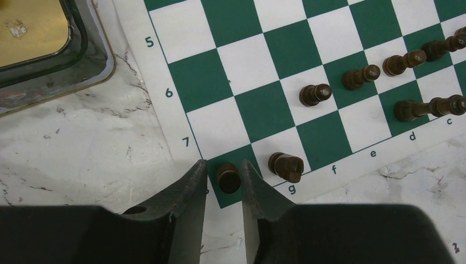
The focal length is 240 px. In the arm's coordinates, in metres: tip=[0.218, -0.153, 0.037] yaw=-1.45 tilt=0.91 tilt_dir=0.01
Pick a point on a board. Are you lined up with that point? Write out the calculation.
Board: at (230, 54)
Spot straight below the gripper: (220, 161)
Offset right in the picture ≈ 0.008 m
Offset up in the picture ≈ 0.079 m
Picture right, in the arm's axes = (cos(yaw), sin(yaw)) = (cos(-1.45), sin(-1.45)) = (0.121, -0.993)
Picture up, in the arm's axes = (-sin(yaw), cos(yaw)) = (0.993, 0.121)
Move = offset right × picture right + offset up × picture up = 0.008 × (0.121, -0.993) + 0.079 × (0.993, 0.121) = (0.079, 0.002) m
Target = tip + move = (0.218, -0.153) + (0.079, 0.002) = (0.297, -0.151) m
Distance to move = √(0.079² + 0.002²) = 0.079 m
Lined up (within 0.02 m)? 0.079 ≥ 0.02, so no
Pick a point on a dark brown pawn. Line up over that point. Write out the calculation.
Dark brown pawn: at (356, 77)
Spot straight below the gripper: (220, 161)
Offset right in the picture ≈ 0.098 m
Offset up in the picture ≈ 0.062 m
Picture right, in the arm's axes = (cos(yaw), sin(yaw)) = (cos(-1.45), sin(-1.45)) = (0.121, -0.993)
Picture up, in the arm's axes = (-sin(yaw), cos(yaw)) = (0.993, 0.121)
Move = offset right × picture right + offset up × picture up = 0.098 × (0.121, -0.993) + 0.062 × (0.993, 0.121) = (0.073, -0.090) m
Target = tip + move = (0.218, -0.153) + (0.073, -0.090) = (0.291, -0.243) m
Distance to move = √(0.073² + (-0.090)²) = 0.116 m
Lined up to begin with (within 0.02 m)? 0.116 ≥ 0.02, so no
